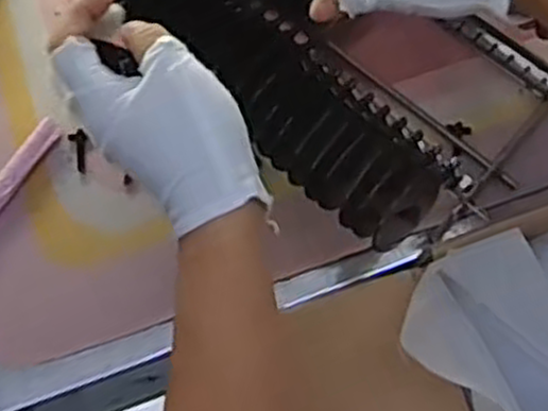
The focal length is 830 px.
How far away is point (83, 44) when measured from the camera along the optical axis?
39.4 cm

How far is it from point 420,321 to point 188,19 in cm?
21.4

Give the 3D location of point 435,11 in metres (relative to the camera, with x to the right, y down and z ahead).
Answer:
(0.084, -0.101, 0.420)

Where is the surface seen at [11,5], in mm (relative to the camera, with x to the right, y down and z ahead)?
(-192, -146, 590)

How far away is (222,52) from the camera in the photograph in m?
0.470

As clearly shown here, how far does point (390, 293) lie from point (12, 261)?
240mm

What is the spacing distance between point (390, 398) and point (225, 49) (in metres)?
0.216

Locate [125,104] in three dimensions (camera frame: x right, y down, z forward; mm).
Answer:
(-71, -48, 390)

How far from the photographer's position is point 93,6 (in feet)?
1.346

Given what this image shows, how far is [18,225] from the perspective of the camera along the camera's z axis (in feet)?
1.769

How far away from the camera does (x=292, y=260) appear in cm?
57.7

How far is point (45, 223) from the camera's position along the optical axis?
540 millimetres

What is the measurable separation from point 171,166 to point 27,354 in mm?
208

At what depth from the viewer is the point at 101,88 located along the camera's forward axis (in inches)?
15.48

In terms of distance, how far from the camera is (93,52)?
395 millimetres

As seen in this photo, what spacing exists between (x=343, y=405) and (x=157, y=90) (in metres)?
0.196

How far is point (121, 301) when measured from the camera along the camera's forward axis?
1.771 ft

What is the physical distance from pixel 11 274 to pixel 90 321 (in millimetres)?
59
